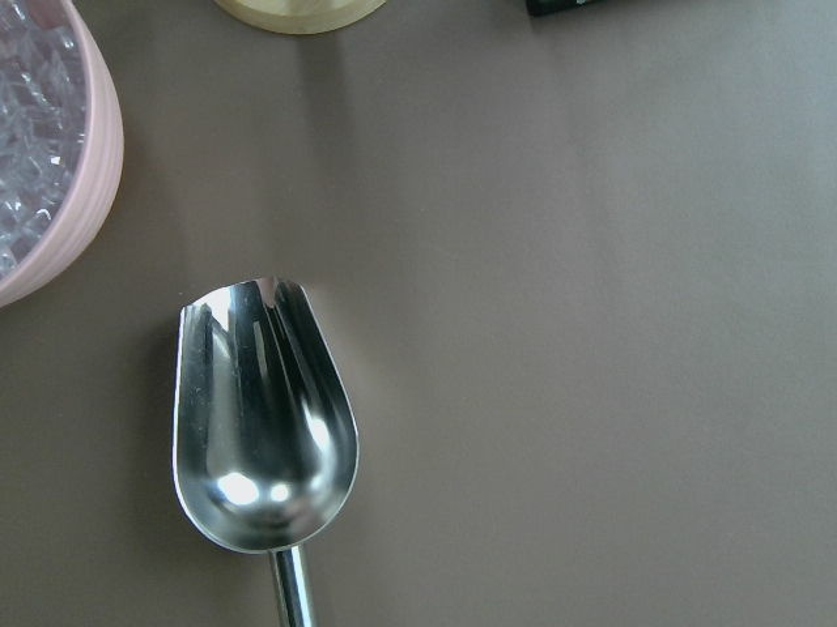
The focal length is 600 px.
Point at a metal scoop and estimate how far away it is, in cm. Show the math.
Pixel: (266, 431)
Endpoints: (174, 449), (357, 455)
Span in pixels = √((357 − 174)² + (455 − 449)²) = 183 px
Physical span ≈ 9.8 cm
Depth = focal length × physical span / span in pixels = 600 × 9.8 / 183 = 32.1 cm
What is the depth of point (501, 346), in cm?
35.5
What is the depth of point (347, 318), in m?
0.356
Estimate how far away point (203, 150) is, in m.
0.359
